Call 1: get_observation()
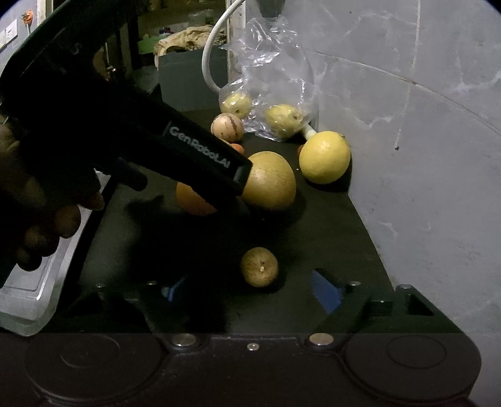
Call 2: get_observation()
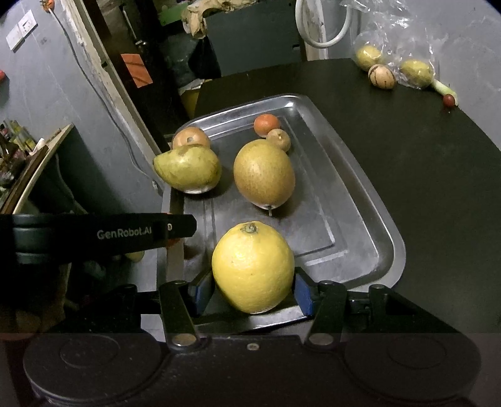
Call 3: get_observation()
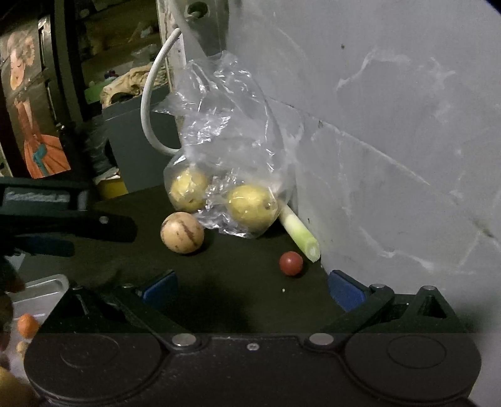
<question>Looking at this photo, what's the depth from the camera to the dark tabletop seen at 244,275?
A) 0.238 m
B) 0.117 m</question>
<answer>A)</answer>
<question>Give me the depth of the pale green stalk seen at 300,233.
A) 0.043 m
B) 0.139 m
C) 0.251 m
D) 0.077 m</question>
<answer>C)</answer>
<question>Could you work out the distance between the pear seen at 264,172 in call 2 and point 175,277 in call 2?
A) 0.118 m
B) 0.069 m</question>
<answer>A)</answer>
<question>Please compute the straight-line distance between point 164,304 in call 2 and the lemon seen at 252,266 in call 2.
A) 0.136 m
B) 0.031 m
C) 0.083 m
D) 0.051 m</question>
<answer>D)</answer>
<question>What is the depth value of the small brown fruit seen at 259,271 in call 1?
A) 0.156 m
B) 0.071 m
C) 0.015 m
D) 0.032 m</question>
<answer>A)</answer>
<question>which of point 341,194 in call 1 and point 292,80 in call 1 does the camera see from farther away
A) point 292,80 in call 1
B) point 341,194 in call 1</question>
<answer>A)</answer>
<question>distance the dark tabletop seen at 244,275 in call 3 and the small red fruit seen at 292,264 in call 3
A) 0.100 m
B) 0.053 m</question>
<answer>B)</answer>
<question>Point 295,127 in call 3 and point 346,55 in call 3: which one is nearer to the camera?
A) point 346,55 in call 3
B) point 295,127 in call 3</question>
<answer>A)</answer>
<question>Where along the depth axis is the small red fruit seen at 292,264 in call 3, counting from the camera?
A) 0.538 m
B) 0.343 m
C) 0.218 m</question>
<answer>C)</answer>
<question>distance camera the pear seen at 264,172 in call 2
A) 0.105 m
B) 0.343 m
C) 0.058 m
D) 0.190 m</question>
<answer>D)</answer>
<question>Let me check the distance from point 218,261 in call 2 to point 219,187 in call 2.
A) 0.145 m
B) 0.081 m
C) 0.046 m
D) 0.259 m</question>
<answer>A)</answer>
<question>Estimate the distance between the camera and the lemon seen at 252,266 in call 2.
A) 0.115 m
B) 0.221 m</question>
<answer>A)</answer>
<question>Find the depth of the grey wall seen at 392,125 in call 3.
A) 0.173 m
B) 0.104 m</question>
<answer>B)</answer>
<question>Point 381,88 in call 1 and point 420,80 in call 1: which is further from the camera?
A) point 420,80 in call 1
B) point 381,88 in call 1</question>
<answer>B)</answer>
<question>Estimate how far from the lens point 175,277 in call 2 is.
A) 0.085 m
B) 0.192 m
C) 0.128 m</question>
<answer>B)</answer>
